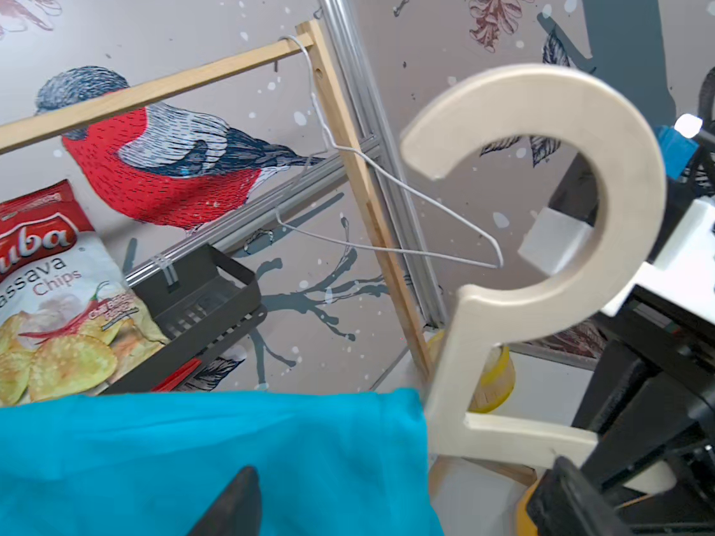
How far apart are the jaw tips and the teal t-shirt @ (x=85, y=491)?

11cm

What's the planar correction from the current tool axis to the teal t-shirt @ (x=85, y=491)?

10cm to the left, 4cm down

